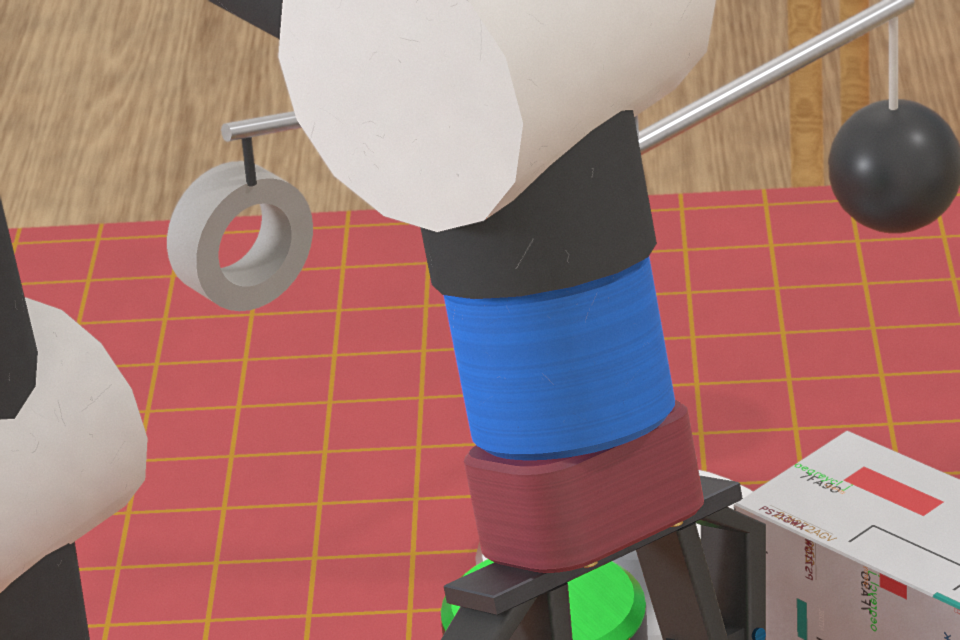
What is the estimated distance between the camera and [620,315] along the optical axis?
91.7cm

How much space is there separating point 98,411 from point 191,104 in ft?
7.687

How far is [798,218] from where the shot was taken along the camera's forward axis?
1.638 m

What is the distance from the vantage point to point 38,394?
3.613 ft

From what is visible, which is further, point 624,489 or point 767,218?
point 767,218

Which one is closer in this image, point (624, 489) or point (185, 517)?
point (624, 489)

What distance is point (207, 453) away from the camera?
58.43 inches

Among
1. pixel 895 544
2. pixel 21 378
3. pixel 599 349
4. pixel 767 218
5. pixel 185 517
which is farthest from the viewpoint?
pixel 767 218

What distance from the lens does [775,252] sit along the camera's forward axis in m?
1.610

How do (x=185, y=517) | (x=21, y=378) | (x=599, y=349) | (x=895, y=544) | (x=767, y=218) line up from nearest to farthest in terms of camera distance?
1. (x=599, y=349)
2. (x=21, y=378)
3. (x=895, y=544)
4. (x=185, y=517)
5. (x=767, y=218)

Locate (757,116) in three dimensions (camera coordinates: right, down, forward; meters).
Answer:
(0.282, -0.206, 3.326)

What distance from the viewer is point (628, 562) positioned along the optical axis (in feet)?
4.471

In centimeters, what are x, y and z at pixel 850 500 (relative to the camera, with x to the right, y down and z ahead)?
(14.4, 7.0, 127.5)

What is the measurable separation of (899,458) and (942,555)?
0.069m

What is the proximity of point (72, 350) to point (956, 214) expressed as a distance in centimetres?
63.9

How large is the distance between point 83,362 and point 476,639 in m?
0.244

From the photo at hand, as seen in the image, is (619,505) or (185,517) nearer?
(619,505)

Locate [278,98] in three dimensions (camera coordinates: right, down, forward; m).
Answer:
(-0.211, -0.232, 3.434)

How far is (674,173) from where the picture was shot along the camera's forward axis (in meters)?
3.231

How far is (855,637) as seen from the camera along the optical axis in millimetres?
1259

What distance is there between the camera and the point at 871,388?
149.5cm

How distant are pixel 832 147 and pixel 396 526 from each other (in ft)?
0.818

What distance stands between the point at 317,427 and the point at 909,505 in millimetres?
332
